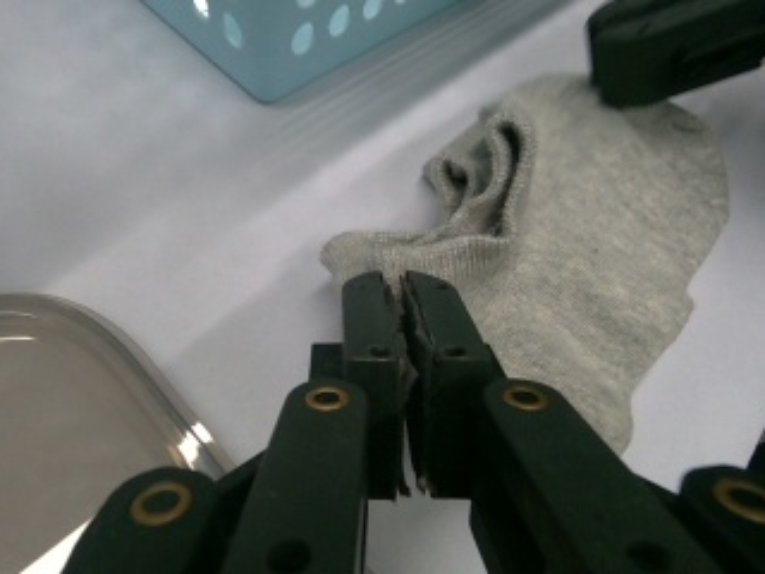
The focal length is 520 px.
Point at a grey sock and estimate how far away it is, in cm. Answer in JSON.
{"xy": [579, 185], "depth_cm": 15.8}
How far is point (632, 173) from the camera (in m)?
0.164
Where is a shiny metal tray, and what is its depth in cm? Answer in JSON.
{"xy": [5, 407], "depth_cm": 11.1}
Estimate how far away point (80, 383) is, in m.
0.114
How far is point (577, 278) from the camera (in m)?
0.135
